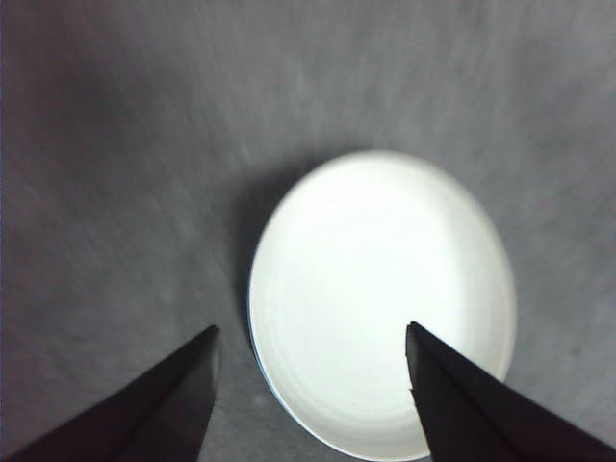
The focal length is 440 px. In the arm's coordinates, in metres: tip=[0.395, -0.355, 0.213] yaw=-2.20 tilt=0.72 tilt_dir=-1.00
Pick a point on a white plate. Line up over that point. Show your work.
White plate: pixel (377, 244)
Spot straight below the gripper: (235, 355)
Gap right in the image ≈ 0.101 m
Gap up in the image ≈ 0.081 m
Image right, in the arm's axes = (cos(yaw), sin(yaw)) = (cos(-2.20), sin(-2.20)) = (-0.589, -0.808)
Image up, in the arm's axes = (-sin(yaw), cos(yaw)) = (0.808, -0.589)
Move = gap right · image right + gap up · image up = 0.101 · (-0.589, -0.808) + 0.081 · (0.808, -0.589) = (0.006, -0.129) m
New position = tip + move = (0.395, -0.355) + (0.006, -0.129) = (0.401, -0.484) m
Distance to move = √(0.006² + (-0.129)²) = 0.129 m
Lined up before moving (within 0.02 m)? 0.129 ≥ 0.02, so no
